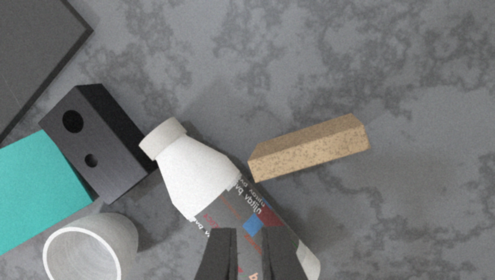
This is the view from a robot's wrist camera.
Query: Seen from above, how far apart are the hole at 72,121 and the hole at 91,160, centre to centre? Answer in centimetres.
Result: ~2.9 centimeters
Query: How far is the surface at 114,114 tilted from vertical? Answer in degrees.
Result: ~0°
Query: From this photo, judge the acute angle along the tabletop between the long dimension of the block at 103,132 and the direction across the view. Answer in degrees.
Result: ~51°
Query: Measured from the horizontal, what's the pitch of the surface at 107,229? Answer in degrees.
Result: ~85°
